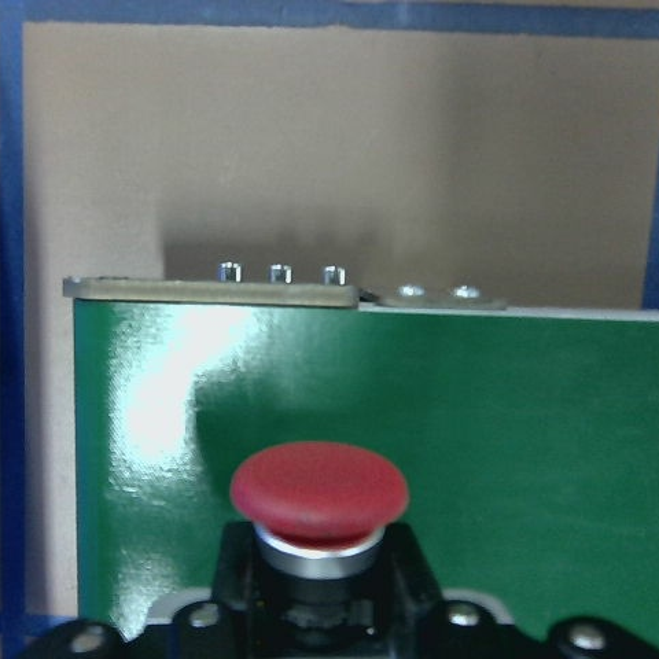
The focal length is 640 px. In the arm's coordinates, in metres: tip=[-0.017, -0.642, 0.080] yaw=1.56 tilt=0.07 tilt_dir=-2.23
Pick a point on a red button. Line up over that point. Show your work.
Red button: pixel (323, 494)
Where the gripper would land: (326, 560)
Error right in the picture ≈ 0.000 m
Error up in the picture ≈ 0.022 m
Picture right, in the arm's axes = (cos(yaw), sin(yaw)) = (cos(1.56), sin(1.56)) = (0.011, 1.000)
Picture up, in the arm's axes = (-sin(yaw), cos(yaw)) = (-1.000, 0.011)
Move = error right × picture right + error up × picture up = 0.000 × (0.011, 1.000) + 0.022 × (-1.000, 0.011) = (-0.022, 0.000) m
New position = tip + move = (-0.017, -0.642) + (-0.022, 0.000) = (-0.039, -0.642) m
Length of the move = √((-0.022)² + 0.000²) = 0.022 m
Already lined up (within 0.02 m)? 0.022 ≥ 0.02, so no
